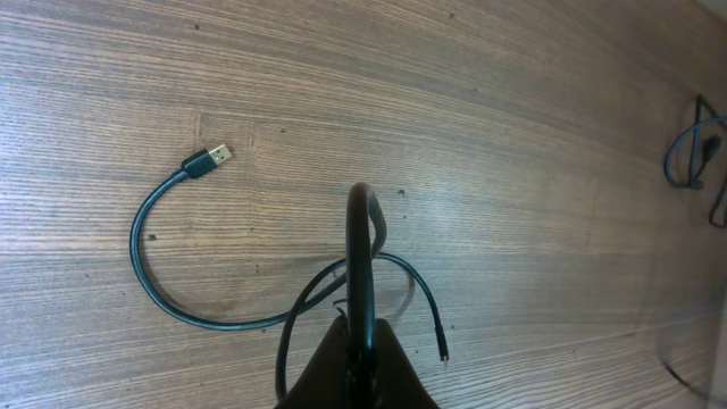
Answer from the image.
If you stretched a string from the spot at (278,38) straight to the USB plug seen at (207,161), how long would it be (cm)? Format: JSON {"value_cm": 10.7}
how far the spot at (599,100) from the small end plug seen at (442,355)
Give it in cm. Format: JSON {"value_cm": 37.3}
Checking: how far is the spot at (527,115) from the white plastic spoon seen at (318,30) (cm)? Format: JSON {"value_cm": null}
